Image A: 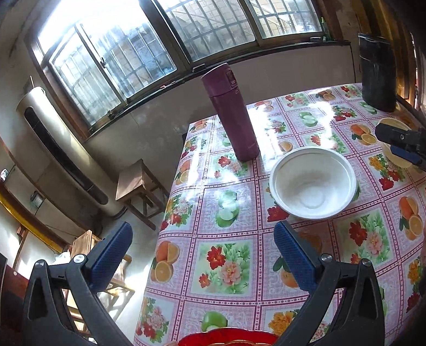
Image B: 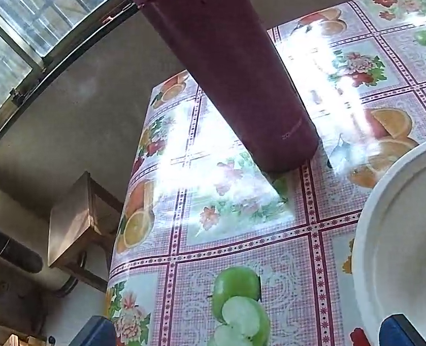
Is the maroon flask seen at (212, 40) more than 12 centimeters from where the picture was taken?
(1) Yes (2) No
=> 1
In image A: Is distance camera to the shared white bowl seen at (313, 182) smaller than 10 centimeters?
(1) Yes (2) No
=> 2
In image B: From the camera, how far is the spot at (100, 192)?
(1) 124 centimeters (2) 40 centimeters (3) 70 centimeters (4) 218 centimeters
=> 1
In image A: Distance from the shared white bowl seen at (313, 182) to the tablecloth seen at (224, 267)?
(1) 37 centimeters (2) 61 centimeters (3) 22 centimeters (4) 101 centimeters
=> 3
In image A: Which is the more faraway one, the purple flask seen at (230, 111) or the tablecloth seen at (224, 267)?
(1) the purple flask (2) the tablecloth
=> 1
